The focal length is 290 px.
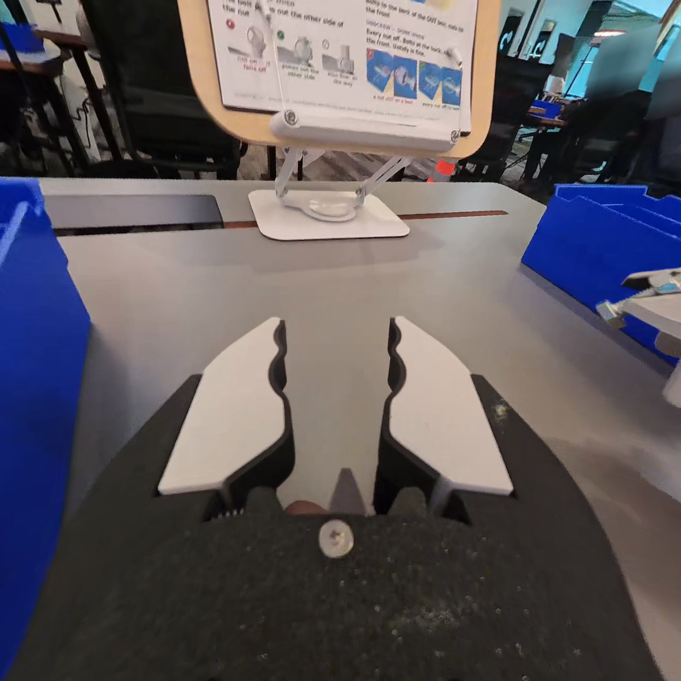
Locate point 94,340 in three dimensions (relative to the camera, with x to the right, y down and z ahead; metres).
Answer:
(-0.191, 0.000, 0.221)

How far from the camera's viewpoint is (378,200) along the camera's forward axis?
1.664 ft

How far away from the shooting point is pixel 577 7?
4.768m

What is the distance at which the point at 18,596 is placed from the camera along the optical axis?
10.2 centimetres

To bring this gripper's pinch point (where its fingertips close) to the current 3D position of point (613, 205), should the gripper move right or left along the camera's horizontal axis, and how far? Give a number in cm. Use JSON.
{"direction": "right", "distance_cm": 40.7}

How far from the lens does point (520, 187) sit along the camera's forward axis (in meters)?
3.395

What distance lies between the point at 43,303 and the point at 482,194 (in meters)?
0.751

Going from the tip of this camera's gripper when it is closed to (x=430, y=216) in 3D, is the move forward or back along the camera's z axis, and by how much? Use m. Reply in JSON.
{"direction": "forward", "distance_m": 0.357}

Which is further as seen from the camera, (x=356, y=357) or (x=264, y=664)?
(x=356, y=357)

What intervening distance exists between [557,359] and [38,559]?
382mm

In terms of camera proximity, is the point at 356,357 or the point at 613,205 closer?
the point at 356,357

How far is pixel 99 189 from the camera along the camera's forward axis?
0.399 meters

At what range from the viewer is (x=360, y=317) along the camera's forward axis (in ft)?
0.937

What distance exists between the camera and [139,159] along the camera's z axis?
134.1 cm

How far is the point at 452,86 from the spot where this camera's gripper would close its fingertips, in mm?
360

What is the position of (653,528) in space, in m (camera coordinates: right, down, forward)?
(0.198, 0.119, 0.180)

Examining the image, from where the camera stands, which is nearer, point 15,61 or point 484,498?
point 484,498

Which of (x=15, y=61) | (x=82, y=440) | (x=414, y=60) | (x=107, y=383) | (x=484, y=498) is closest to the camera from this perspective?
(x=484, y=498)

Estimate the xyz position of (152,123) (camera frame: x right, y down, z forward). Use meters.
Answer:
(-0.825, -0.951, 1.255)

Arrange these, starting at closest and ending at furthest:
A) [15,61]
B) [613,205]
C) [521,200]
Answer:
[613,205] < [521,200] < [15,61]

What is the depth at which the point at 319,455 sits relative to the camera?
18.3 centimetres

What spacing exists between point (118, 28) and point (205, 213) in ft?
4.317

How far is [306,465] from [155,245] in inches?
11.77

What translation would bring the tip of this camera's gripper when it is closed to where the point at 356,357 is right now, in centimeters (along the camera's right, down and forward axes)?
(1.5, 2.4, 10.3)

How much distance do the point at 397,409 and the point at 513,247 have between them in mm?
490

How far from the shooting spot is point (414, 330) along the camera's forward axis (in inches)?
4.50

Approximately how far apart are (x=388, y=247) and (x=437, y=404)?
1.159 ft
